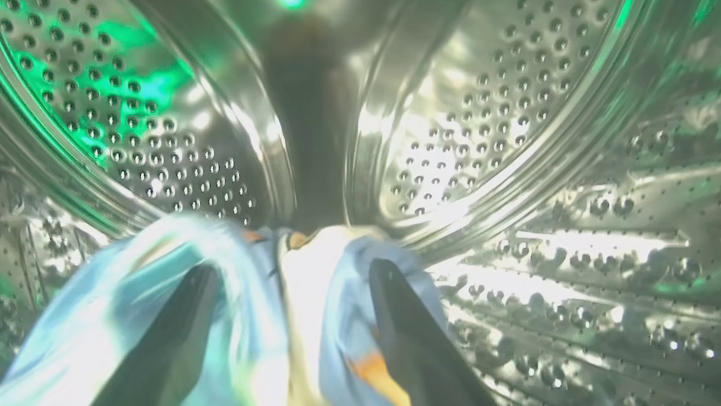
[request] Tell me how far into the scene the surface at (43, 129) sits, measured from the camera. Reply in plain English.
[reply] In camera coordinates, the surface at (43, 129) has a depth of 10.6 in.
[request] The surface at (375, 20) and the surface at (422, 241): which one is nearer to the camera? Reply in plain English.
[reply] Of the surface at (422, 241) and the surface at (375, 20), the one nearer the lens is the surface at (375, 20).
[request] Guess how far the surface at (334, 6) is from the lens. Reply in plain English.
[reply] Looking through the camera, the surface at (334, 6) is about 11.1 in away.
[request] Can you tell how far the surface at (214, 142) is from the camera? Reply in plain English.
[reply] The photo places the surface at (214, 142) at a depth of 12.6 in.
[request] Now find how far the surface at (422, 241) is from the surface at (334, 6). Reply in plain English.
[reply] The segment joining the surface at (334, 6) and the surface at (422, 241) has a length of 8.1 in.
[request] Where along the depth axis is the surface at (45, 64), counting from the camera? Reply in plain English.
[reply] Along the camera's viewing axis, the surface at (45, 64) is 10.2 in out.
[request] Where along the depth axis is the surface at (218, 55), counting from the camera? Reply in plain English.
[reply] The photo places the surface at (218, 55) at a depth of 11.3 in.
